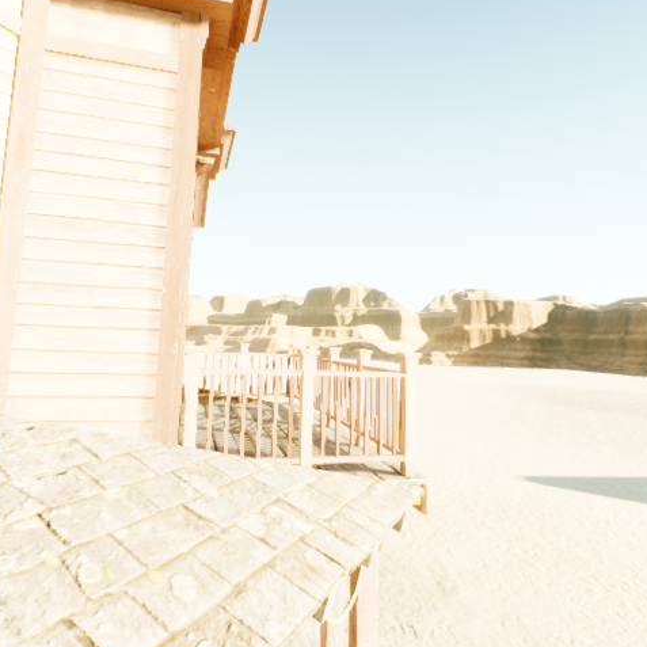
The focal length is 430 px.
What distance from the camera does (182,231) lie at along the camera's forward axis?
3.25 meters

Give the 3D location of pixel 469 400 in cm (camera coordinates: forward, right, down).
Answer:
(3850, 1221, 634)

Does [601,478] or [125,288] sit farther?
[601,478]

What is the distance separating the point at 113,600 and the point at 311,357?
2165 mm

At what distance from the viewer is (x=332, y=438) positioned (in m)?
5.19

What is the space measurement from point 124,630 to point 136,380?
1.77 meters

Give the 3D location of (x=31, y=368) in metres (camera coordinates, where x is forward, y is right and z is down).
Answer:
(2.94, -2.06, 0.31)

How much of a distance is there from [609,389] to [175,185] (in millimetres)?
63761

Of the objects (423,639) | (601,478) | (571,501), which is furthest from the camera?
(601,478)

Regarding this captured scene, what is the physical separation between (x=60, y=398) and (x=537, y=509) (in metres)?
13.9

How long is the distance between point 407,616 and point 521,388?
49.3 metres

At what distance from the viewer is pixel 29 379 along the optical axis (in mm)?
2939

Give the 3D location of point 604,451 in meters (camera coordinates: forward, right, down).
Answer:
(21.59, 12.82, 5.74)

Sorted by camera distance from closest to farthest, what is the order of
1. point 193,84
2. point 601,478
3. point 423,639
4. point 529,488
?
point 193,84
point 423,639
point 529,488
point 601,478

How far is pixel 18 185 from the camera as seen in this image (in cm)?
286

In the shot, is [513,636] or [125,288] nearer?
[125,288]

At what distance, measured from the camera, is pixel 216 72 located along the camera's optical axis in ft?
15.6

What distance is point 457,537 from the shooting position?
11.1 metres

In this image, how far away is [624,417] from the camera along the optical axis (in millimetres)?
33071

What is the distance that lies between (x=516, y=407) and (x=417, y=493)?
3507cm

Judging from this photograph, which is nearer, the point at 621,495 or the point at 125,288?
the point at 125,288

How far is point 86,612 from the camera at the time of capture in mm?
1690

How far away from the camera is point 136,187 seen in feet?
10.4
